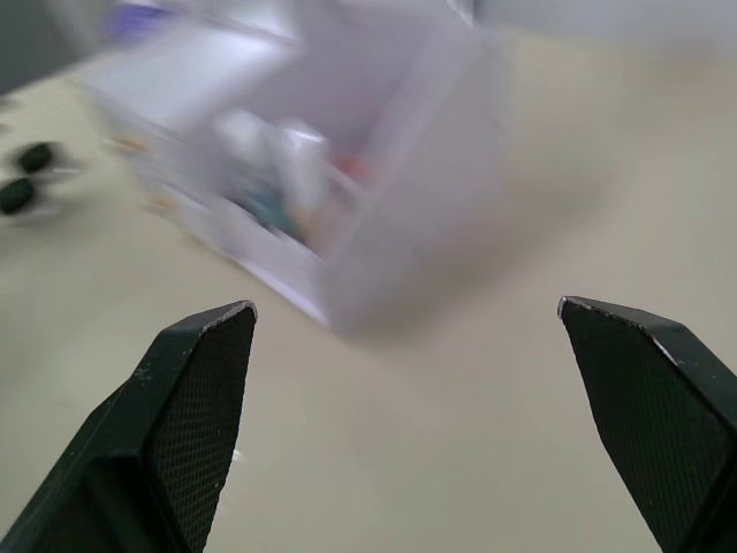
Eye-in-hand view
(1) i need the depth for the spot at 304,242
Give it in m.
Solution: around 0.299 meters
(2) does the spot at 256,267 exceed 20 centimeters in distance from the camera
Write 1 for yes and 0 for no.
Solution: 1
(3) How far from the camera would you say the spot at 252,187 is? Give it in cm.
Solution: around 30.9 centimeters
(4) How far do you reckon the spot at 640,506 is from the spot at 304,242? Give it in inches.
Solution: around 9.8 inches
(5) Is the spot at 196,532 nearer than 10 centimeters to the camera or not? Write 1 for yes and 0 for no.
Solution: 1
